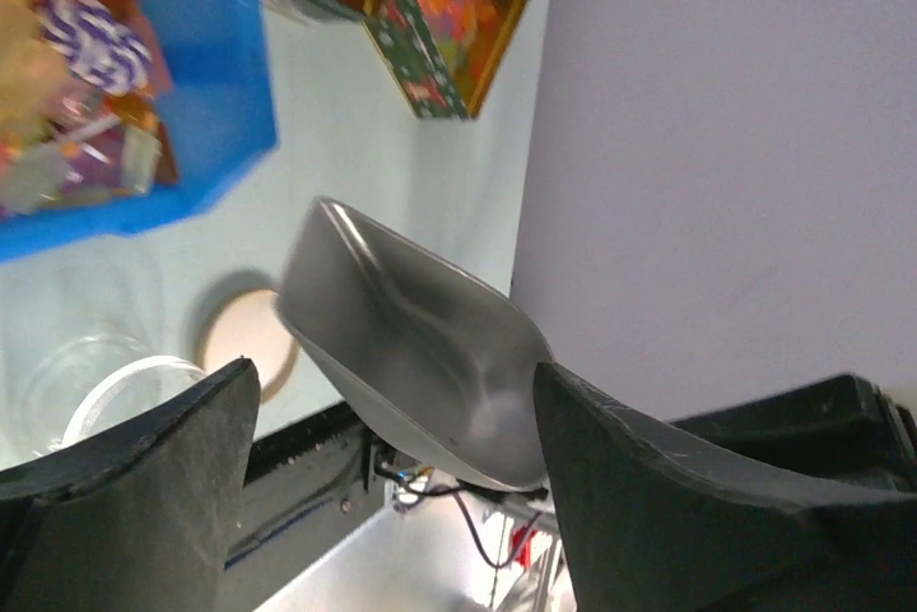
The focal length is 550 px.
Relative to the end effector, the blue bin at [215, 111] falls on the left.
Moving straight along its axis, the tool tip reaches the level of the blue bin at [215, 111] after 12.0 cm.
